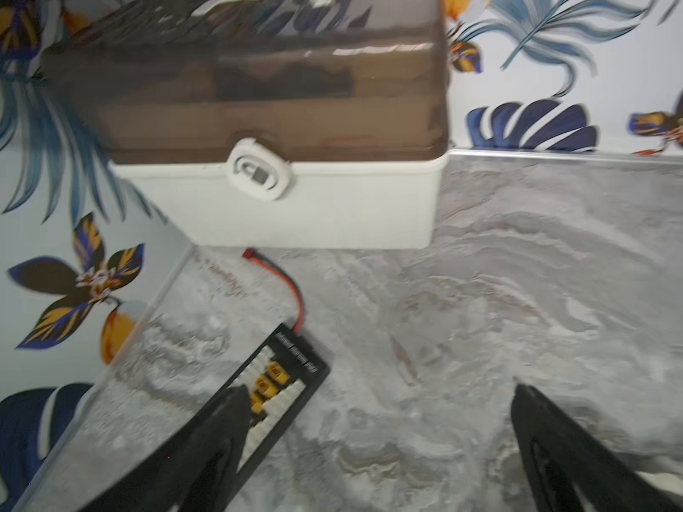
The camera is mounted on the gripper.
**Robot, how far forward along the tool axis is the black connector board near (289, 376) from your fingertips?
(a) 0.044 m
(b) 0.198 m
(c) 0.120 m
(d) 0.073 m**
(c)

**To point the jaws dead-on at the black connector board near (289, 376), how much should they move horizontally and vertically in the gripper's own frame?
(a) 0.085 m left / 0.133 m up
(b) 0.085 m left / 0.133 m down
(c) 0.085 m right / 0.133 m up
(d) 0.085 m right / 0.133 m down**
(b)

